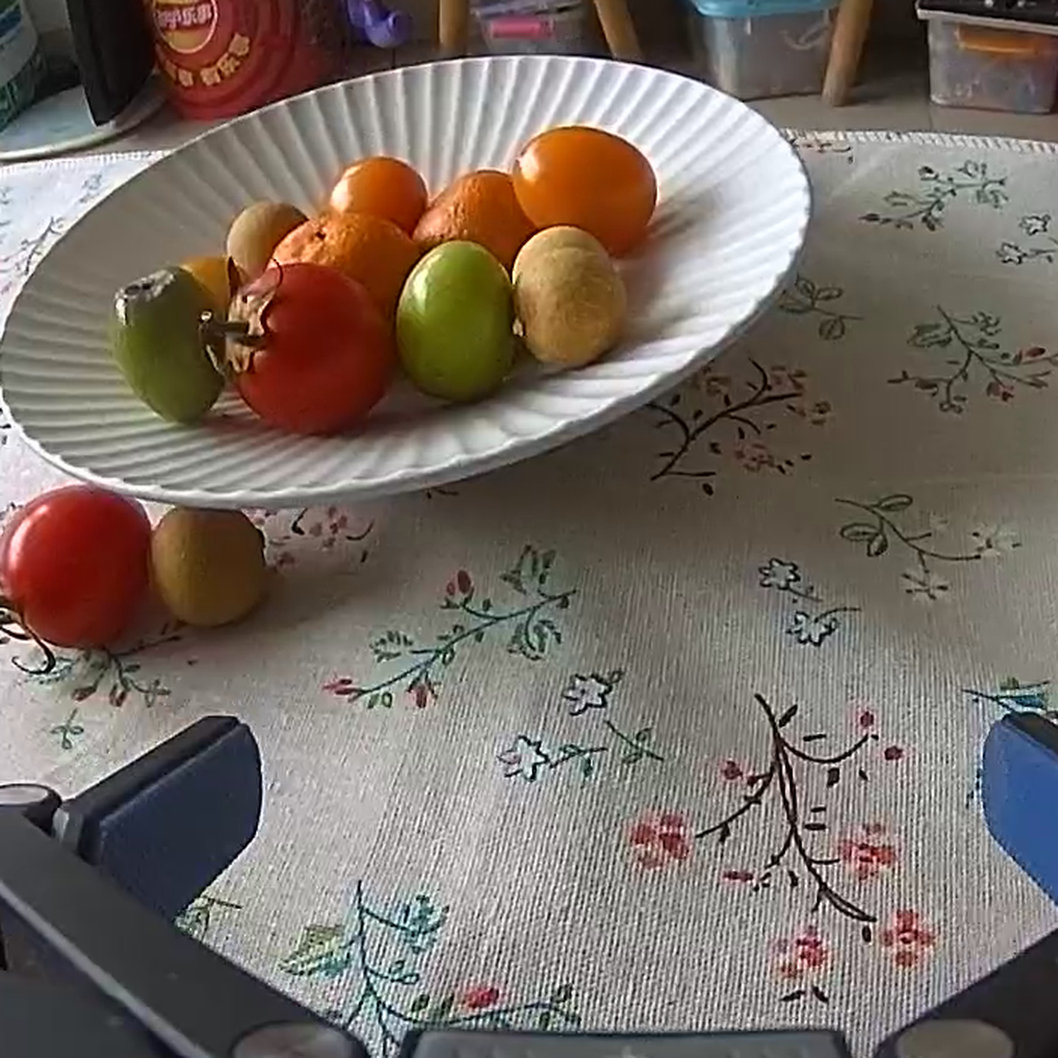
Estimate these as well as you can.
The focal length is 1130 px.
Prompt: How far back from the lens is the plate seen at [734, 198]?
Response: Approximately 27.9 cm.

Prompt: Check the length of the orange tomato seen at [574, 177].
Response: Approximately 3.7 cm.

